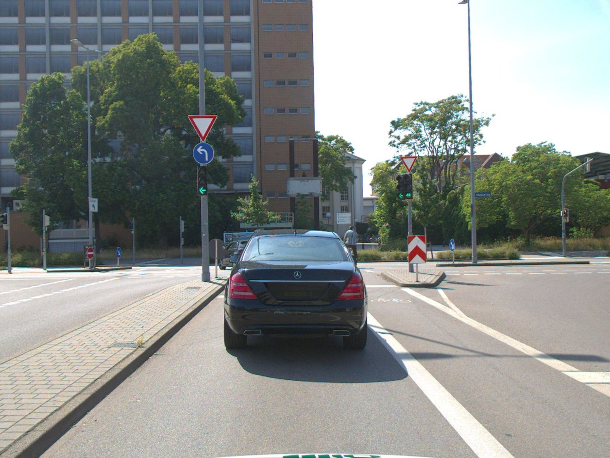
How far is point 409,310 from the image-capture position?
11966 mm

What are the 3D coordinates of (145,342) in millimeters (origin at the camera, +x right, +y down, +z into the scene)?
(-1982, 1343, 7609)

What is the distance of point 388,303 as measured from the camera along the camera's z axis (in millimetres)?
13095

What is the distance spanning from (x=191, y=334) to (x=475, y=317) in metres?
5.13

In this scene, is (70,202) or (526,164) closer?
(526,164)

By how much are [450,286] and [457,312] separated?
17.2ft

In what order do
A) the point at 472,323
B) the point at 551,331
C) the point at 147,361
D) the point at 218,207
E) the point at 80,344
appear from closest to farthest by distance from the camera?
the point at 147,361, the point at 80,344, the point at 551,331, the point at 472,323, the point at 218,207

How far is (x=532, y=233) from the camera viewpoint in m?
57.0

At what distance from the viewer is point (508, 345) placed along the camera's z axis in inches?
334

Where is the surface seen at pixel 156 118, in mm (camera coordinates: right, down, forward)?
(-13801, -9732, 56898)

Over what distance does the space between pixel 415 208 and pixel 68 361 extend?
38.2 meters

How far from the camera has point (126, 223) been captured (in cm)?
5635

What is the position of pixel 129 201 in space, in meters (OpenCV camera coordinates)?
(-15.33, -2.26, 53.65)

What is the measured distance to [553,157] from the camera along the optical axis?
46.8m

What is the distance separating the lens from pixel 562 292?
1547cm

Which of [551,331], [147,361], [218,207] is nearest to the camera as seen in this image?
[147,361]

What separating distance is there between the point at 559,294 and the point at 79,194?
4512 cm

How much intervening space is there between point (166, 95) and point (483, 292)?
2020 inches

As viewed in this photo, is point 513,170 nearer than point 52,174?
Yes

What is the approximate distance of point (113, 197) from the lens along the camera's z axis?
5277 centimetres

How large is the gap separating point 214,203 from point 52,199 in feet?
47.5

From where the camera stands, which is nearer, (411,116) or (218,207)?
(218,207)

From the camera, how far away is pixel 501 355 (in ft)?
25.4
